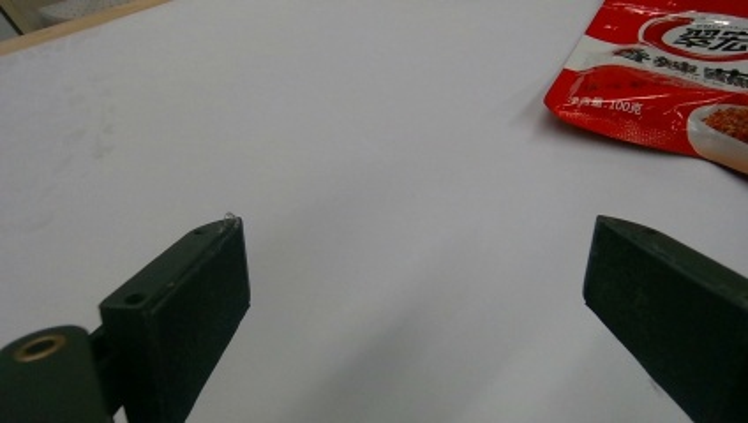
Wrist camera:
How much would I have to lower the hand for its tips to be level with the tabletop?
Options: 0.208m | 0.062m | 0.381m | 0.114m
0.062m
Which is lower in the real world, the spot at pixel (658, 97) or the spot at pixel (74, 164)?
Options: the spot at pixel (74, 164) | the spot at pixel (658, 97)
the spot at pixel (74, 164)
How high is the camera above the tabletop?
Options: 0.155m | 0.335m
0.155m
